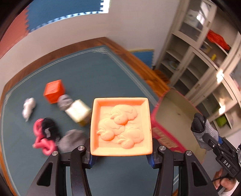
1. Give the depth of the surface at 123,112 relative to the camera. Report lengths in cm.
around 8.4 centimetres
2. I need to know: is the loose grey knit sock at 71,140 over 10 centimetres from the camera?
yes
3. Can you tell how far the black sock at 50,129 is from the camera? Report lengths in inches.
around 7.4 inches
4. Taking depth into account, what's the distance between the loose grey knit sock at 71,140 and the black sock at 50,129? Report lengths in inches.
around 3.4 inches
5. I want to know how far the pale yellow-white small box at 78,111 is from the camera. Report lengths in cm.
around 21.5 centimetres
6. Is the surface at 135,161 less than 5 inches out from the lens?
no
